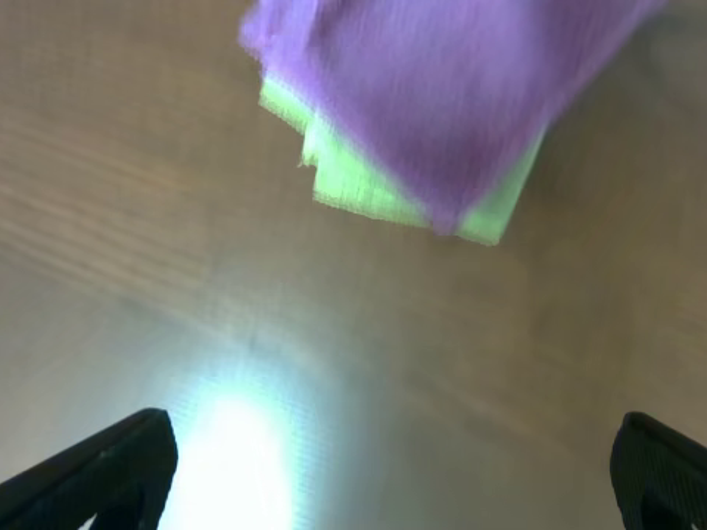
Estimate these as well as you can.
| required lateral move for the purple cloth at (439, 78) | right |
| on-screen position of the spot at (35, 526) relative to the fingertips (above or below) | below |
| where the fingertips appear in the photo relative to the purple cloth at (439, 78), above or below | below |
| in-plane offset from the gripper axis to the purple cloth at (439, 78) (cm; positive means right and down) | (2.2, -5.4) |
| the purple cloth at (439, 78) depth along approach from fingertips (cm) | 14.7 |
